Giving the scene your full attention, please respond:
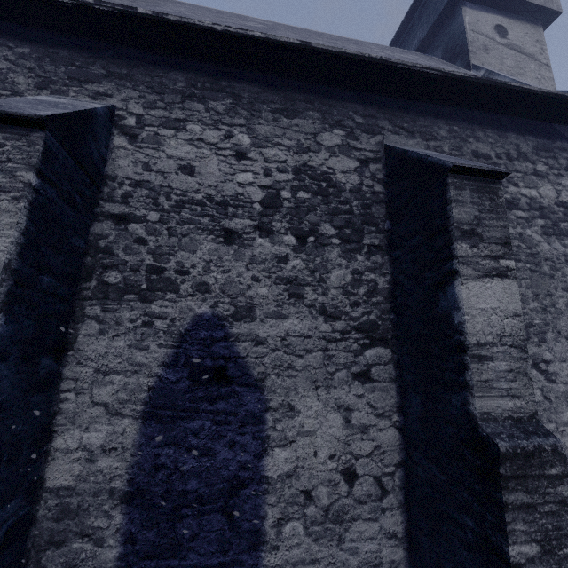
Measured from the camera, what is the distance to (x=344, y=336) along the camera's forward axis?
135 inches

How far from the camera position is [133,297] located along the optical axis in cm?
310

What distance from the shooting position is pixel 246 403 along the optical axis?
121 inches

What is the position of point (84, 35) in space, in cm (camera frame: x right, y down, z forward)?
(-258, -322, 368)

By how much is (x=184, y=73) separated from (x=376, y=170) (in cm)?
296

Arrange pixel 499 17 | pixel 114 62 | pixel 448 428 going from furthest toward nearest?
pixel 499 17 > pixel 114 62 > pixel 448 428

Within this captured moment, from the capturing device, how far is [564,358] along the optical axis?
3.93 meters

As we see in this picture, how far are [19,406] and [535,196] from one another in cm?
694

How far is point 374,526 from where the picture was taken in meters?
3.02

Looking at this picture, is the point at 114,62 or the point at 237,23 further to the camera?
the point at 237,23

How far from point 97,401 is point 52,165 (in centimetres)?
224

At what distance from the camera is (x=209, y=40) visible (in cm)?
367

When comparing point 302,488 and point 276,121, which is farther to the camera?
point 276,121

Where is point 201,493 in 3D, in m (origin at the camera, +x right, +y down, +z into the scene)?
(-0.81, 2.07, 2.81)

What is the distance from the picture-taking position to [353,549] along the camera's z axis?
2.94 meters

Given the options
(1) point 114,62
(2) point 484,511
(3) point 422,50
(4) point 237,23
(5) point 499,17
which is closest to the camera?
(2) point 484,511

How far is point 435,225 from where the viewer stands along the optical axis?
301cm

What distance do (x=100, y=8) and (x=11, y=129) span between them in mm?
2231

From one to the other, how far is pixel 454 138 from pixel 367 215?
84.4 inches

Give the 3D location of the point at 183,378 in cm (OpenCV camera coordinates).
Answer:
(-107, 100, 301)

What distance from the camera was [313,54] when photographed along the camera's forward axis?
381 centimetres

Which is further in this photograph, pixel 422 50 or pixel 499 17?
pixel 422 50

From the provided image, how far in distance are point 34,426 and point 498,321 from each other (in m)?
4.26
